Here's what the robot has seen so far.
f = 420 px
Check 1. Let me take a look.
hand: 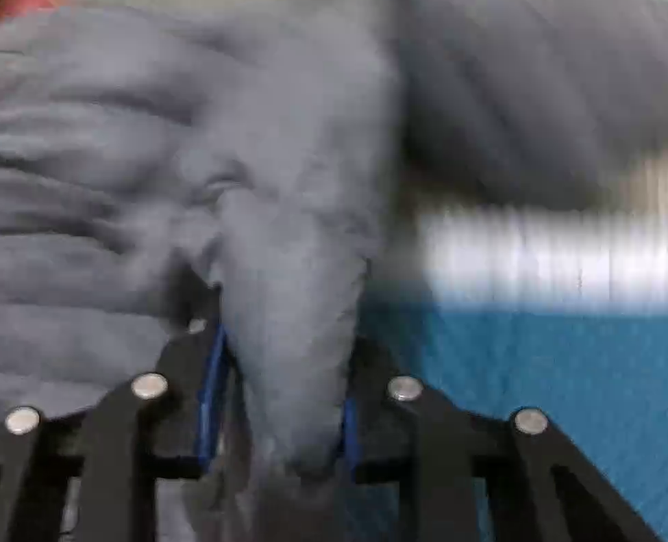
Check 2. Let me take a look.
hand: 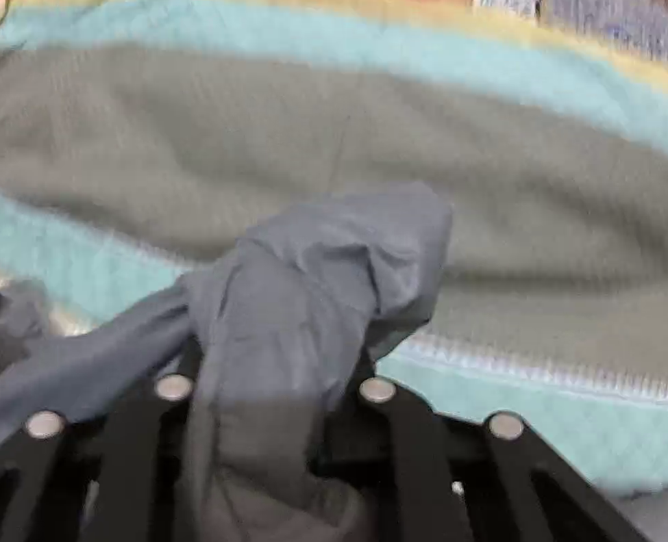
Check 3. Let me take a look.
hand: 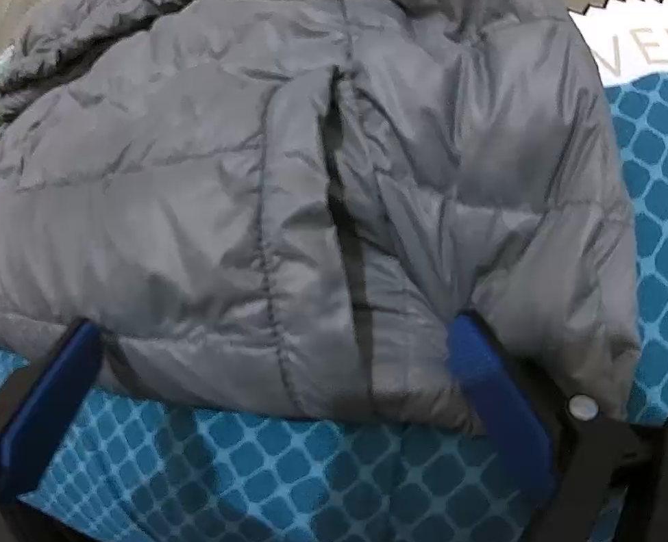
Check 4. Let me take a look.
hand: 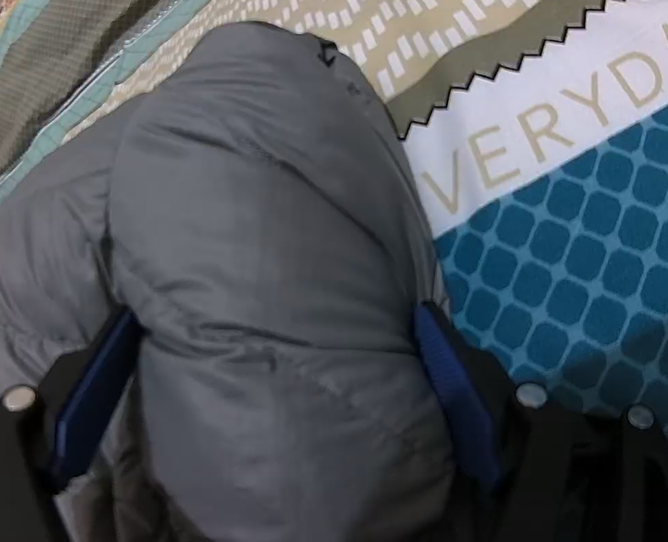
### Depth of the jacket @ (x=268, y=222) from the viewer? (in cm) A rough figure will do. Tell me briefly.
The camera sees the jacket @ (x=268, y=222) at a depth of 11cm.

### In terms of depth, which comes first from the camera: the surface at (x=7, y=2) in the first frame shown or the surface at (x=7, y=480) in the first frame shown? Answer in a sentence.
For the surface at (x=7, y=2) in the first frame shown versus the surface at (x=7, y=480) in the first frame shown, closer to the camera is the surface at (x=7, y=480) in the first frame shown.

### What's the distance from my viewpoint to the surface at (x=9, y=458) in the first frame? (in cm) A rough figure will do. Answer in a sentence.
The distance from the camera to the surface at (x=9, y=458) in the first frame comes out to 5cm.

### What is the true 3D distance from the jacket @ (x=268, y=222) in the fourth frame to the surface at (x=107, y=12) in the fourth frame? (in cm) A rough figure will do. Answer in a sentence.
The distance separating the jacket @ (x=268, y=222) in the fourth frame and the surface at (x=107, y=12) in the fourth frame is roughly 57cm.

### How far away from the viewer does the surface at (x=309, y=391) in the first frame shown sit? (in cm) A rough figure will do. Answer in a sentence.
The image puts the surface at (x=309, y=391) in the first frame shown at a depth of 9cm.

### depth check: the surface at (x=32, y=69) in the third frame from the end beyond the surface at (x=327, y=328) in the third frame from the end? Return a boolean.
true

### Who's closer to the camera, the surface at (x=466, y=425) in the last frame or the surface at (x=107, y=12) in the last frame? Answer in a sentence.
Between the surface at (x=107, y=12) in the last frame and the surface at (x=466, y=425) in the last frame, the nearer to the camera turns out to be the surface at (x=466, y=425) in the last frame.

